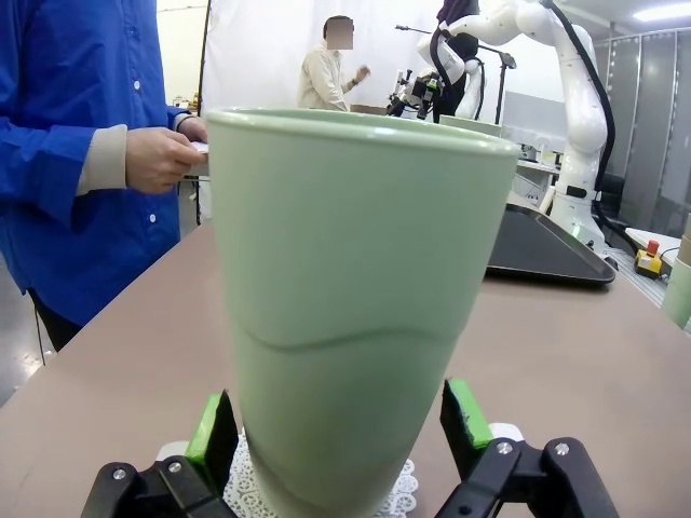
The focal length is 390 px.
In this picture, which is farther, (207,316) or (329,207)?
(207,316)

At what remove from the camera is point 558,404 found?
0.213 meters

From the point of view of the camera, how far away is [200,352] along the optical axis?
237 millimetres

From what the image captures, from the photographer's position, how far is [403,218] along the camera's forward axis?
0.067 metres

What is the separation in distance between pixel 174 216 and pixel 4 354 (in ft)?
5.048

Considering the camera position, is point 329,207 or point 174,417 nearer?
point 329,207

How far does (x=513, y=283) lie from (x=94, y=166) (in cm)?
50.8

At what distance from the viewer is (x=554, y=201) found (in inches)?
36.07

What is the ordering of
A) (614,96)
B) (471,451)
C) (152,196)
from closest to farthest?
(471,451) → (152,196) → (614,96)

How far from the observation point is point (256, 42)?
2.900 meters

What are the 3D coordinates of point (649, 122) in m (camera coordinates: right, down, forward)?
(2.554, -1.194, 2.342)

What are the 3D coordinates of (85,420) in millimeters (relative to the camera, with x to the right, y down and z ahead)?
(-134, 81, 165)

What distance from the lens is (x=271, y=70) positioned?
2.994 metres

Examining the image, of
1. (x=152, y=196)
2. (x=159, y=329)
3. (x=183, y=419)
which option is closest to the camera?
(x=183, y=419)

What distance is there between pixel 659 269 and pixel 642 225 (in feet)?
7.566

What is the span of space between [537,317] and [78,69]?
0.612 meters

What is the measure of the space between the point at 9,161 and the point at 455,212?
0.515 metres

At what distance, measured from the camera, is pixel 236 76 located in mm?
3004

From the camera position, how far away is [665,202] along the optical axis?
2.246 m

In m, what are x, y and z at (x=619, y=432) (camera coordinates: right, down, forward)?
(0.175, 0.103, 0.185)

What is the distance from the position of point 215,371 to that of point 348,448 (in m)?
0.145

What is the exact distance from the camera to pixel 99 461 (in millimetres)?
144

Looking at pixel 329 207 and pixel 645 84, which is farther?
pixel 645 84
